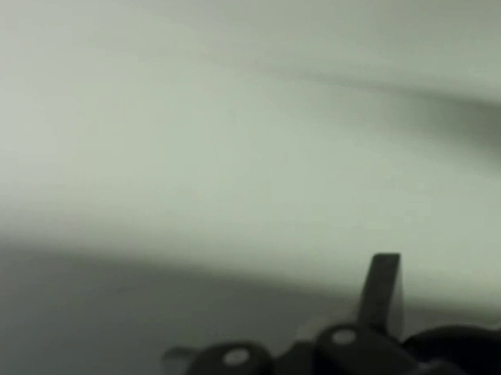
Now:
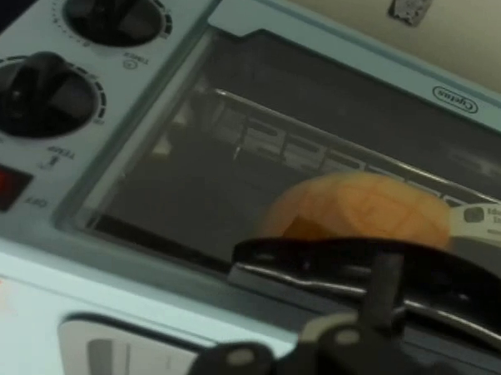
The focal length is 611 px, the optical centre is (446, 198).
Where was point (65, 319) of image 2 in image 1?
out of view
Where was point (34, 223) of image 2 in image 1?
out of view
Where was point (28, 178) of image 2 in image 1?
out of view
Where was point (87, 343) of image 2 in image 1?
out of view
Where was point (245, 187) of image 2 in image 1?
out of view
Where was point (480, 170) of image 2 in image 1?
out of view
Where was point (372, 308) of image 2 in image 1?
on the gripper
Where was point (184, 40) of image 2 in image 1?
out of view
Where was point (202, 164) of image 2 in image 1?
out of view
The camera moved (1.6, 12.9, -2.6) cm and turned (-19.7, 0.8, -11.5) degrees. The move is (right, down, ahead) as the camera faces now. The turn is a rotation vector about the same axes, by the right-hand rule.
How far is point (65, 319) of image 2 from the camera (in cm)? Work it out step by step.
Same point in image 1: out of view, so can't triangulate
Estimated depth ≈ 21.7 cm
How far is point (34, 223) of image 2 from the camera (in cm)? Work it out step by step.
Same point in image 1: out of view, so can't triangulate
Estimated depth ≈ 19.9 cm
